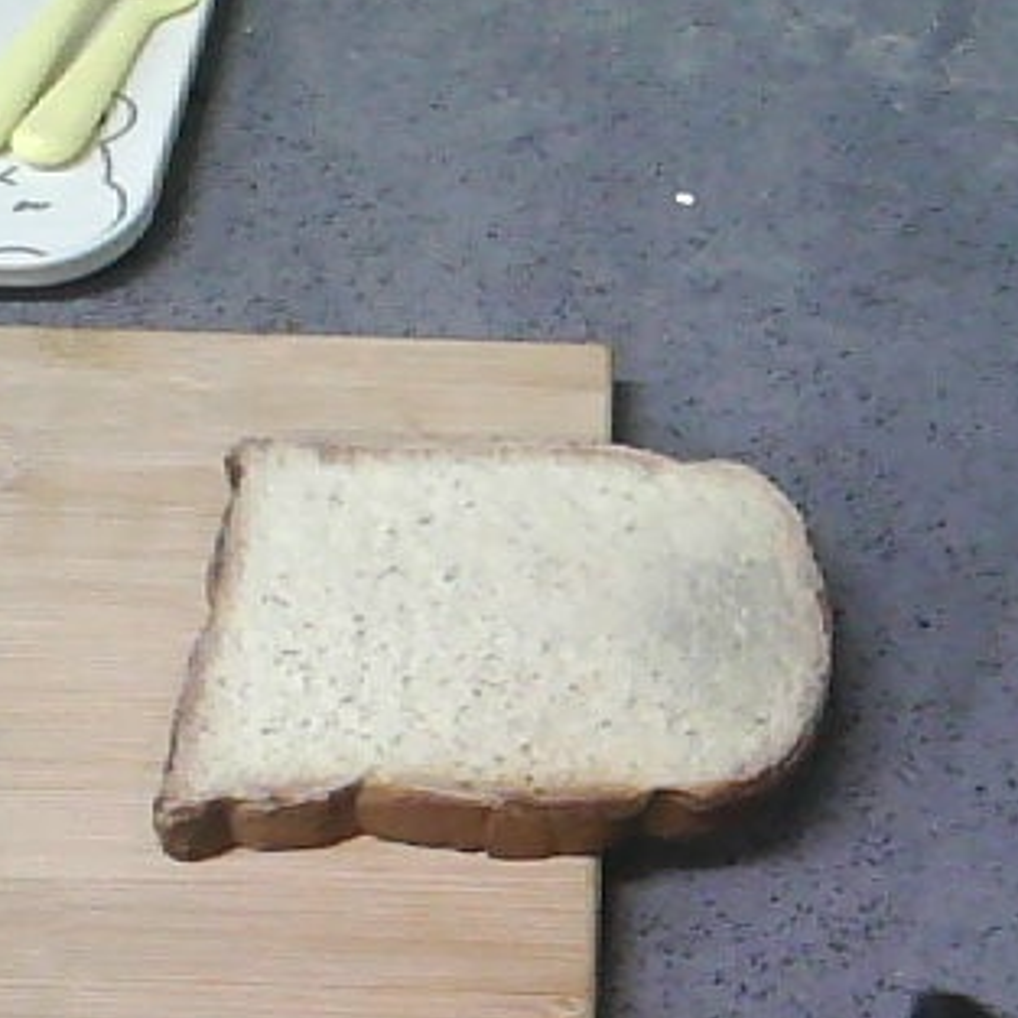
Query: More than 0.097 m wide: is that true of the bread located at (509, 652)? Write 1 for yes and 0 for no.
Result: 1
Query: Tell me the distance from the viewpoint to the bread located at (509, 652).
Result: 0.345 m
